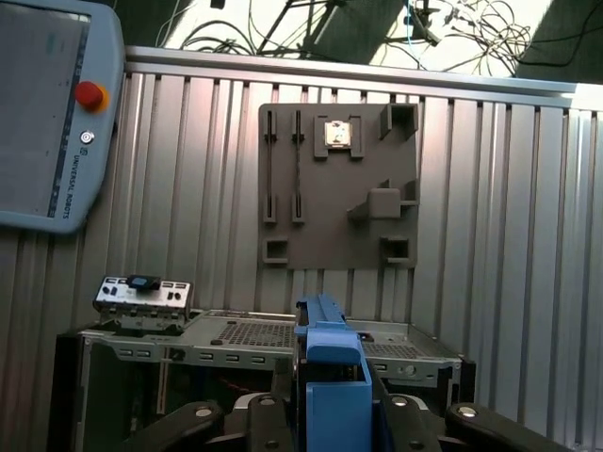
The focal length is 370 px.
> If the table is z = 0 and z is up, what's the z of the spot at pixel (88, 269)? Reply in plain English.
Its height is 0.0 cm.
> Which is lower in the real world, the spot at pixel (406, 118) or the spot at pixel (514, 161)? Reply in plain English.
It's the spot at pixel (514, 161).
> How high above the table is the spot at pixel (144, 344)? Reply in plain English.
Its height is 17.4 cm.
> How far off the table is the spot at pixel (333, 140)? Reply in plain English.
Its height is 2.1 cm.
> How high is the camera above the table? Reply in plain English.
The camera is at 49.4 cm.
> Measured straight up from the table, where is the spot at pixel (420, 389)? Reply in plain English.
It's 16.2 cm up.
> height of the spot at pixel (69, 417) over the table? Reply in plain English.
It's 17.4 cm up.
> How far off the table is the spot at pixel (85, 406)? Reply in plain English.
Its height is 16.9 cm.
